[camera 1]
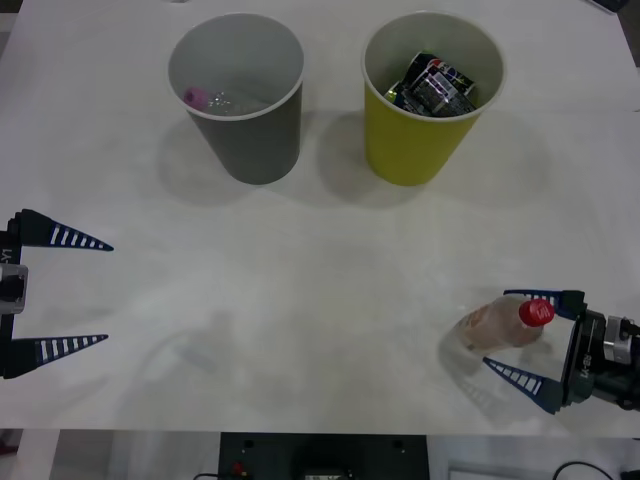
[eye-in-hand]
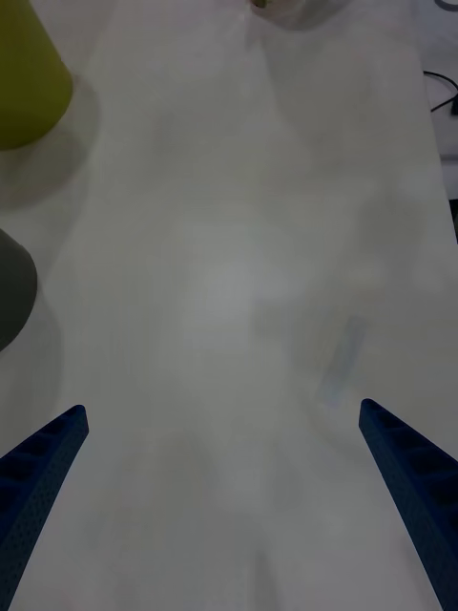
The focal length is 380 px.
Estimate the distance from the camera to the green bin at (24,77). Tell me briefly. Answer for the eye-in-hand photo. The camera is 432 millimeters from the green bin at (24,77).
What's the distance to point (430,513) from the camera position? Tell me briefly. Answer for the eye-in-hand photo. Approximately 89 millimeters.
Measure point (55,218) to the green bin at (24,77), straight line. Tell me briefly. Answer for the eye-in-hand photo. Around 162 millimeters, point to point.
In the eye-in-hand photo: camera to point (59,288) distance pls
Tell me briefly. Depth: 421 millimeters.
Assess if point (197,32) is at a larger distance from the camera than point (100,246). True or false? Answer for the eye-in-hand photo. true
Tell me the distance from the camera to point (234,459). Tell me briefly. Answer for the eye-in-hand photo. That's 325 millimeters.
